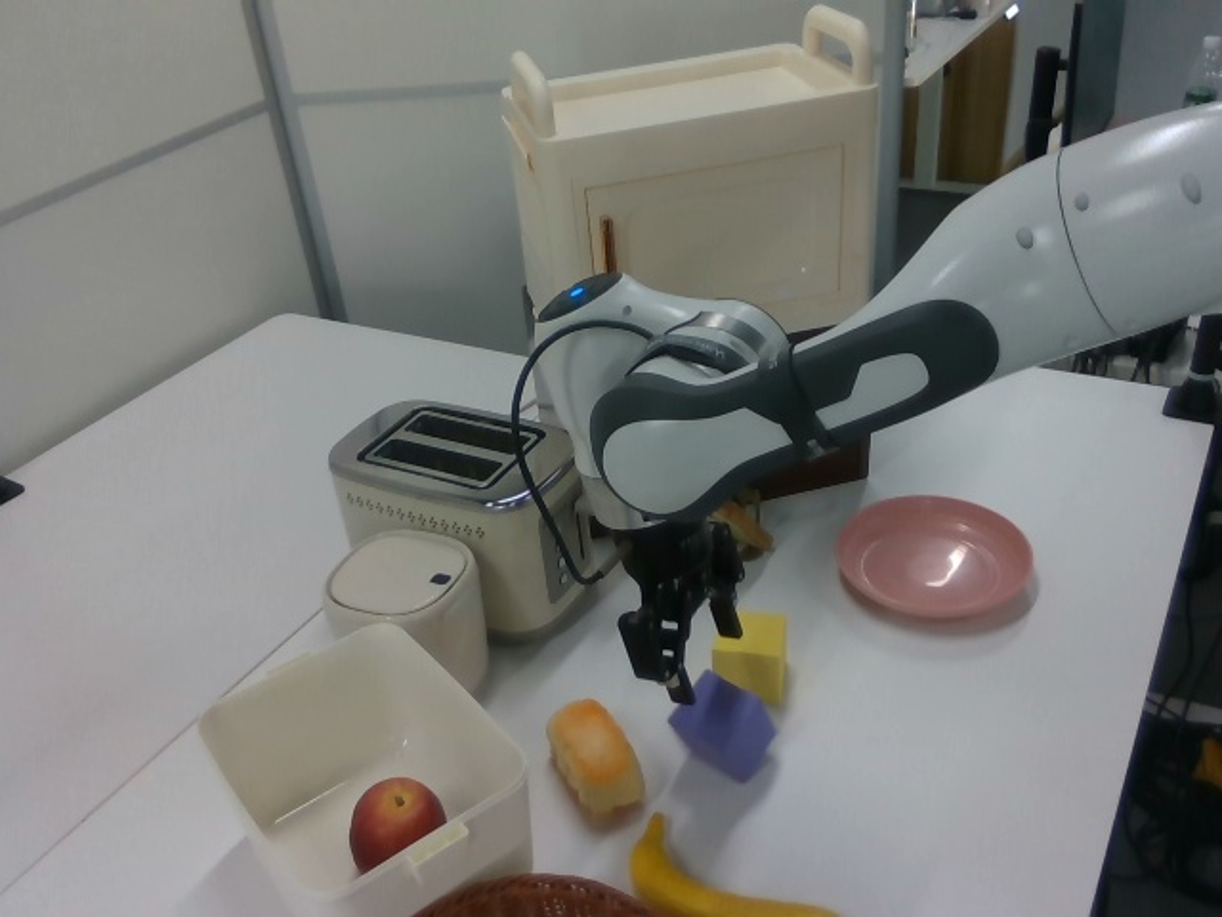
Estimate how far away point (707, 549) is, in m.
0.891
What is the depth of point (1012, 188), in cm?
62.8
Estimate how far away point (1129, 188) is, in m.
0.584
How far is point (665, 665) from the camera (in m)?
0.896
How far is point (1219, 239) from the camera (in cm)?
57.0
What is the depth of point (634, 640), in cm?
88.6
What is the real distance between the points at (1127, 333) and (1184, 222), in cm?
7.4
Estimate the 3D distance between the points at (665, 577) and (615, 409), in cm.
21.4
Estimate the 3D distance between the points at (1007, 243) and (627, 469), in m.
0.250
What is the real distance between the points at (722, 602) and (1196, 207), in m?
0.512
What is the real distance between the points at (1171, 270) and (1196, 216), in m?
0.029
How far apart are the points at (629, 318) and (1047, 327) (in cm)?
27.6
